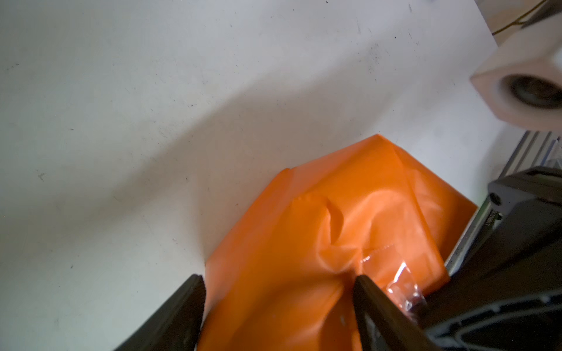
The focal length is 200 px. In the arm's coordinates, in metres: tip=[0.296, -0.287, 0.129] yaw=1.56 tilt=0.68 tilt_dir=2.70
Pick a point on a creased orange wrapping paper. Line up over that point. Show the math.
Creased orange wrapping paper: pixel (361, 201)
Spot straight below the gripper: (280, 285)
Offset right in the image ≈ 0.037 m
Offset up in the image ≈ 0.038 m
Image right, in the arm's axes = (cos(yaw), sin(yaw)) = (cos(1.56), sin(1.56)) = (0.011, 1.000)
Image up, in the arm's axes = (-sin(yaw), cos(yaw)) = (-1.000, 0.011)
Move = offset right × image right + offset up × image up = 0.037 × (0.011, 1.000) + 0.038 × (-1.000, 0.011) = (-0.038, 0.037) m
Target = tip + move = (0.296, -0.287) + (-0.038, 0.037) = (0.258, -0.250) m
Distance to move = √((-0.038)² + 0.037²) = 0.053 m
Lined up already (within 0.02 m)? 0.053 ≥ 0.02, so no
